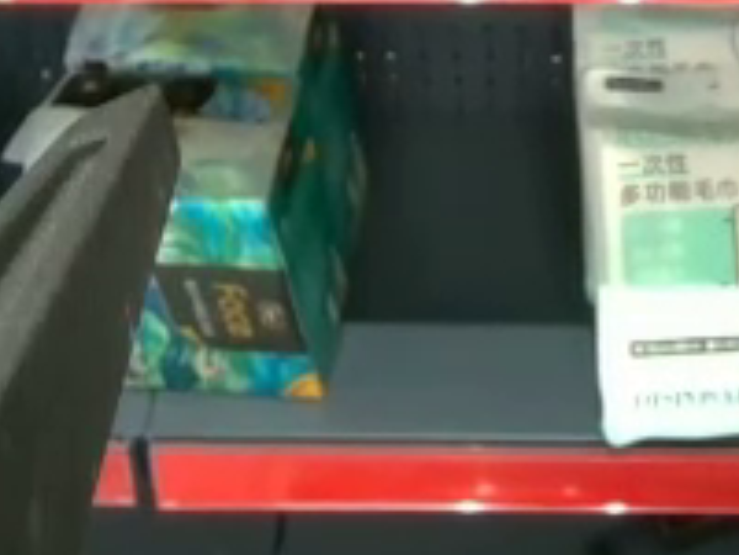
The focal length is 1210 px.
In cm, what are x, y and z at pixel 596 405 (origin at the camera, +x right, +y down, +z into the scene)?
(14.1, 7.8, 73.6)

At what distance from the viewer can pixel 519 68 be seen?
0.849 meters

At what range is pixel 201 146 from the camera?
63.5cm

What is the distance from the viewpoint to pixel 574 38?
76.3 centimetres

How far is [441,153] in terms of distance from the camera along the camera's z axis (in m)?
0.857

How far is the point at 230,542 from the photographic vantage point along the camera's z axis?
1.098 metres

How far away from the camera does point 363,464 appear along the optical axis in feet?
2.407

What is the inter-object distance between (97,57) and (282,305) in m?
0.170

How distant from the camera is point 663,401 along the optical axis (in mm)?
698

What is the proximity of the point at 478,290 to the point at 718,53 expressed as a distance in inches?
8.63

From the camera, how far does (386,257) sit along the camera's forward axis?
814 millimetres

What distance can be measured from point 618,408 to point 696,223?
12.0 cm

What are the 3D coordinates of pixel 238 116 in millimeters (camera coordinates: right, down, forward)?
(-65, -84, 643)

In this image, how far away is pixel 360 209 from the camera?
81.8 cm

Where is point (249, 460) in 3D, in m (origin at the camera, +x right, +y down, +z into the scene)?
(-0.066, 0.106, 0.744)
